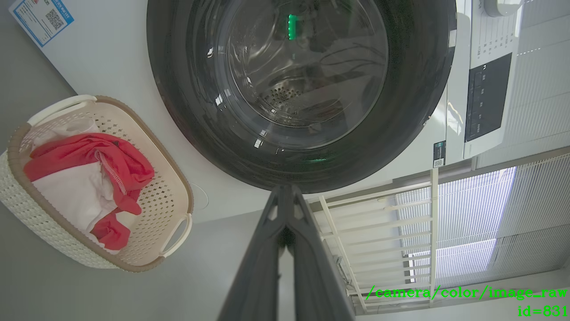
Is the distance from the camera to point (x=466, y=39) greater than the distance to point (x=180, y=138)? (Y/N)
N

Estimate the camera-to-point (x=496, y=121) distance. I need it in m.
I'd estimate 0.419 metres.

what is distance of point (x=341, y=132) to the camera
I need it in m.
I'd say 0.428 metres.

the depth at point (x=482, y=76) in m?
About 0.369 metres from the camera.

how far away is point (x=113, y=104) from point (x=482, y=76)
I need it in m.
Straight line: 0.658 metres.

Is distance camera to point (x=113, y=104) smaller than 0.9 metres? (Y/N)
Y

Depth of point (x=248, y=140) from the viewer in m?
Its depth is about 0.447 metres.

